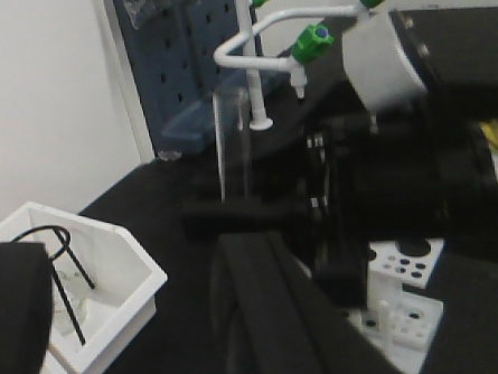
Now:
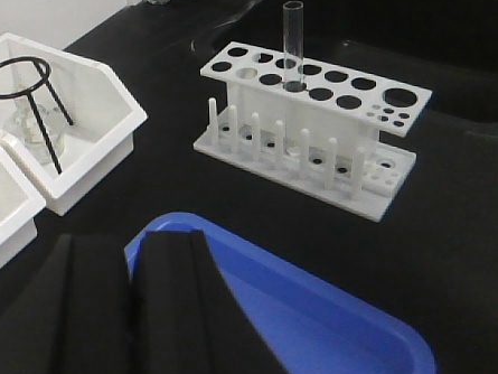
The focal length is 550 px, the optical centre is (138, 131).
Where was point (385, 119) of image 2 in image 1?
[402, 270]
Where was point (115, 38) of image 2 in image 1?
[131, 199]
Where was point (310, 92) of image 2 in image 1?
hidden
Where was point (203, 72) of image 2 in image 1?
hidden
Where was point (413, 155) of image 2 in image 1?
[440, 303]
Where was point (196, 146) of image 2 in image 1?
hidden
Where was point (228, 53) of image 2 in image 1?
hidden
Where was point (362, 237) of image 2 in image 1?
out of view
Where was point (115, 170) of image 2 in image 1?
[140, 336]
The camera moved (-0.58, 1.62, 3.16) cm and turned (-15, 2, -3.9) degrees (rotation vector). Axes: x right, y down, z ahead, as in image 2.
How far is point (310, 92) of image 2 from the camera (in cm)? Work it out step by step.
Same point in image 1: hidden, so can't triangulate
Depth by eye ~ 56.2 cm
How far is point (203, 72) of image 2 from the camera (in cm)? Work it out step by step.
Same point in image 1: hidden, so can't triangulate
Depth by eye ~ 62.1 cm
